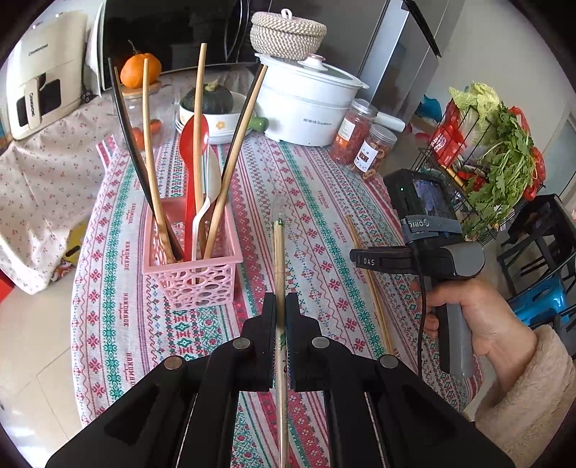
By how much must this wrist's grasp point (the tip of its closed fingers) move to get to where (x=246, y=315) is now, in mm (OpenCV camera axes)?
(-40, 47, 108)

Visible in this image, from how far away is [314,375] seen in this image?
2.61 inches

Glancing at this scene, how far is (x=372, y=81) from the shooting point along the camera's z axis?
49.8 cm

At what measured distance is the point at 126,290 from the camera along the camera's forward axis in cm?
21.5

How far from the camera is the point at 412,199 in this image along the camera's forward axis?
18.7cm

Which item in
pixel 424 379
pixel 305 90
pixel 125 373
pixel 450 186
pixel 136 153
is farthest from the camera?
pixel 450 186

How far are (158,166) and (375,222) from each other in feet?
1.344

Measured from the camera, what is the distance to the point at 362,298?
0.282m

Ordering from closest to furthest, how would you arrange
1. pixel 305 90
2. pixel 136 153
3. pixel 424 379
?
1. pixel 136 153
2. pixel 424 379
3. pixel 305 90

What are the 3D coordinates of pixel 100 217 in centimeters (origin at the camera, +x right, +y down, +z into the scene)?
(-27.7, -3.9, 25.4)

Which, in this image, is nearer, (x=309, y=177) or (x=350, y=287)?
(x=350, y=287)

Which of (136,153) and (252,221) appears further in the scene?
(252,221)

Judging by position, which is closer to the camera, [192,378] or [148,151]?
[192,378]

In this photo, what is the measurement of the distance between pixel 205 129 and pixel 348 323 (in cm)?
26.3

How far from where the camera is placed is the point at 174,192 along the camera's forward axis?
0.315m

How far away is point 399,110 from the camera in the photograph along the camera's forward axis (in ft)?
2.713

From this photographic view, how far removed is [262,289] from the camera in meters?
0.262

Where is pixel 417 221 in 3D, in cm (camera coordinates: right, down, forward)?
(12.8, -2.0, 17.9)

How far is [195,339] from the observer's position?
0.209m

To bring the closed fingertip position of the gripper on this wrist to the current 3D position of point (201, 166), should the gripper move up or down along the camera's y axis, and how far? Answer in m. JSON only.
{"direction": "up", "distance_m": 0.096}

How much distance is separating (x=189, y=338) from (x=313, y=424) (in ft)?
0.544

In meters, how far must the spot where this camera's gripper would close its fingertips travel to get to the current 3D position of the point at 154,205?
0.129

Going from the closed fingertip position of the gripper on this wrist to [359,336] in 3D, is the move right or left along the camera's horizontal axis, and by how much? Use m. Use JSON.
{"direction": "right", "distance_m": 0.098}

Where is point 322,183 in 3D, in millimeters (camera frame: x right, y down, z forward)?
(78, -113, 409)

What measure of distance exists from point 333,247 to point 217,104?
335 mm

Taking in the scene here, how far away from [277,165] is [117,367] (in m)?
0.414

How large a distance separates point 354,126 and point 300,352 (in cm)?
44.8
